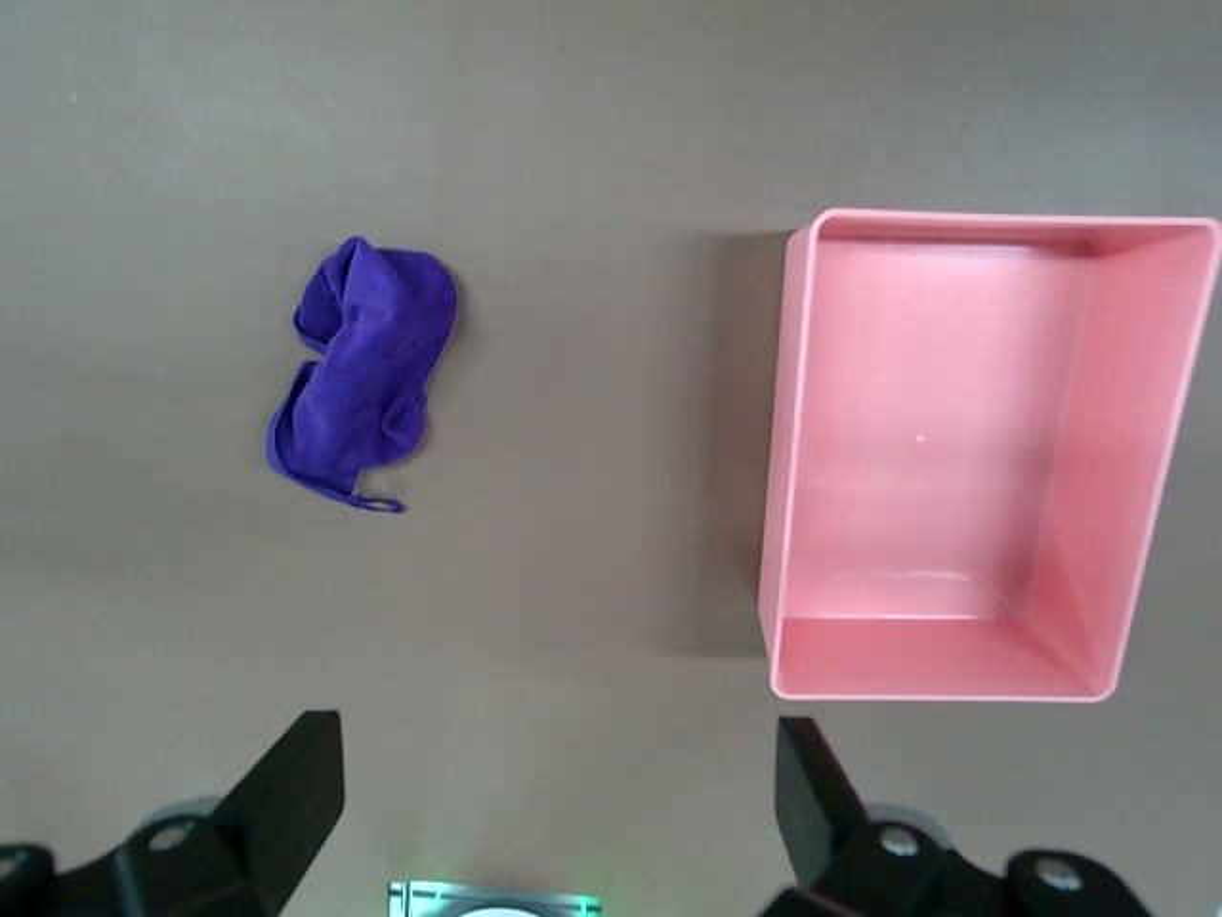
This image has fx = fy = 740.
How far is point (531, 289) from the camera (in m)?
0.528
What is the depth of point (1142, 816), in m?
0.653
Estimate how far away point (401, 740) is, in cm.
63.3
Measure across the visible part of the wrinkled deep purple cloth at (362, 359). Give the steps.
Physical size ≈ 18.4 cm
Opposite edges: (325, 496), (392, 251)
Size in the image = sqrt((392 - 325)^2 + (496 - 251)^2) = 254 px
